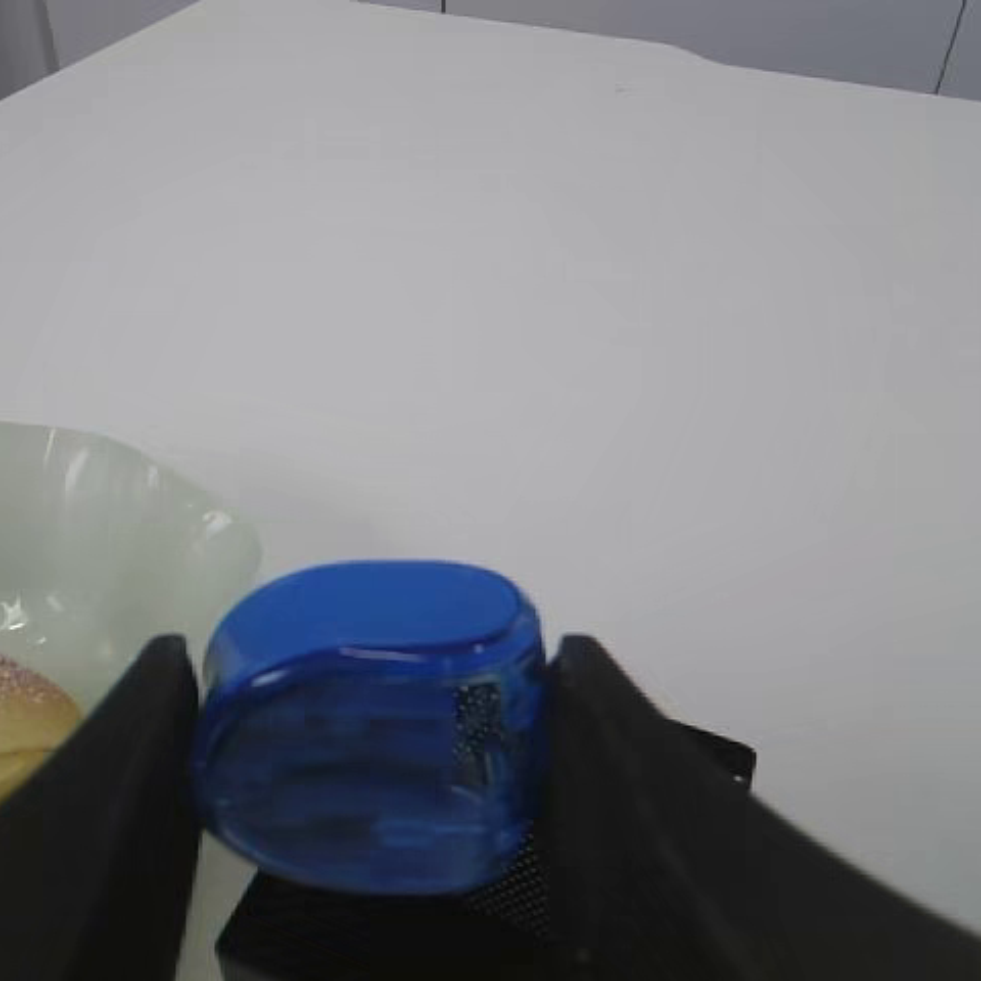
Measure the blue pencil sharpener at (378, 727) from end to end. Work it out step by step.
Physical span ≈ 3.5 cm
Edge pixels: (202, 723), (541, 731)
Span in pixels = √((541 - 202)² + (731 - 723)²) = 339 px
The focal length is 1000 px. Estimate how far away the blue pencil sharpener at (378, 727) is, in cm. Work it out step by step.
Distance = focal length · physical span / span in pixels = 1000 · 3.5 / 339 = 10.3 cm
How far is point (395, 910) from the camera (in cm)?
15.5
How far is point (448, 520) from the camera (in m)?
0.384
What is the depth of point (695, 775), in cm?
8.5
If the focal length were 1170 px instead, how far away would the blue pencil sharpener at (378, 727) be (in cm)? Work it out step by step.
Distance = focal length · physical span / span in pixels = 1170 · 3.5 / 339 = 12.1 cm
